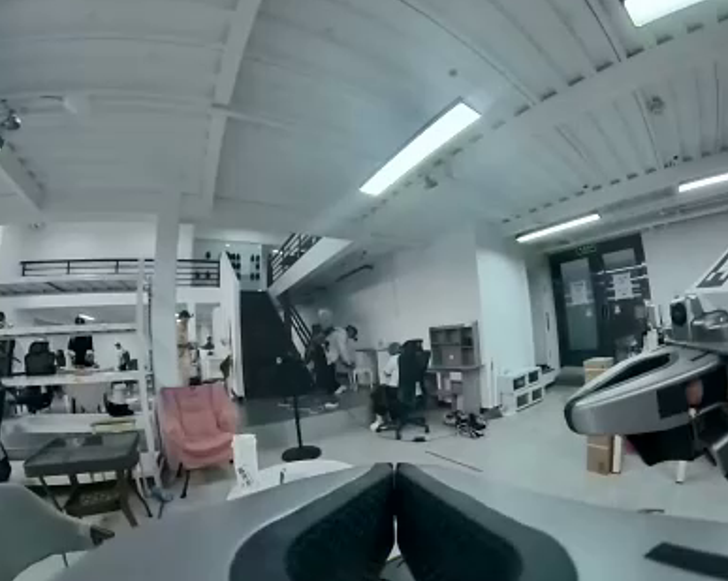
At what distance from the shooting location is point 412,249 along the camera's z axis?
4.795 meters

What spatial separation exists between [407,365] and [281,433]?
1736mm

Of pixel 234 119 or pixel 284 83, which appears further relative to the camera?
pixel 234 119

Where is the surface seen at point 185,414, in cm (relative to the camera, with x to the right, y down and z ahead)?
(-172.3, 113.3, 234.4)

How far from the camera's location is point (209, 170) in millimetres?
2297

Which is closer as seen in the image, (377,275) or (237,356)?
(237,356)

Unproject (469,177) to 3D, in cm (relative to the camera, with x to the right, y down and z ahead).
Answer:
(115.9, -129.4, 300.3)

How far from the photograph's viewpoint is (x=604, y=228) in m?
3.939

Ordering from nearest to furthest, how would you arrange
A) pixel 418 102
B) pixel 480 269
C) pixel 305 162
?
pixel 418 102
pixel 305 162
pixel 480 269

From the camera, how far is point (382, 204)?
3615 millimetres

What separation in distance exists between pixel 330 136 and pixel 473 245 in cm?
262.0

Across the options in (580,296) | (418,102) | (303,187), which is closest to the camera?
(418,102)

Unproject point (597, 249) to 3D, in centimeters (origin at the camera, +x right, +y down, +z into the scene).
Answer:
(427.3, -87.7, 430.9)

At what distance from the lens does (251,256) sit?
20.630 feet

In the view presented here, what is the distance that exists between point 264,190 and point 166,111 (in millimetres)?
1387

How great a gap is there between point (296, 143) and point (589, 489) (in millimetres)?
3571

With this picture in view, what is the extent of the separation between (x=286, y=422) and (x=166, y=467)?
1428mm

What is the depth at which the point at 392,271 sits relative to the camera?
5149 millimetres

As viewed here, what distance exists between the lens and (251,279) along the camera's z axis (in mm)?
6204

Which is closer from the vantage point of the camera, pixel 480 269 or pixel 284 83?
pixel 284 83

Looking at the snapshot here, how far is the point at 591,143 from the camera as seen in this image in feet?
7.194

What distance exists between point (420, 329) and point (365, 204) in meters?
2.223

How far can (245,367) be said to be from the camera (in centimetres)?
478.6
